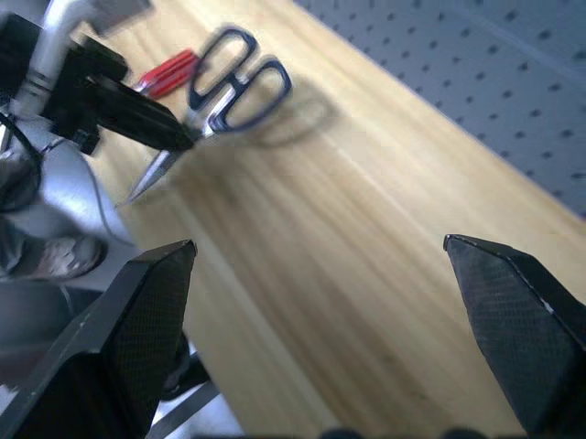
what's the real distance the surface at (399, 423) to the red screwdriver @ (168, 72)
14.0 in
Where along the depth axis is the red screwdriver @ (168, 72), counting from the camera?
13.9 in
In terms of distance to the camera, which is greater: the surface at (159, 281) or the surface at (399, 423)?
the surface at (399, 423)
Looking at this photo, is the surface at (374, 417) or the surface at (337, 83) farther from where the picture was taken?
the surface at (337, 83)
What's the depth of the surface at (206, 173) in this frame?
12.3 in
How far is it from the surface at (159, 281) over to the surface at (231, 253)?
7.9 in
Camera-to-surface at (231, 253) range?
11.0 in
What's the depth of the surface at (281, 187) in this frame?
11.8 in
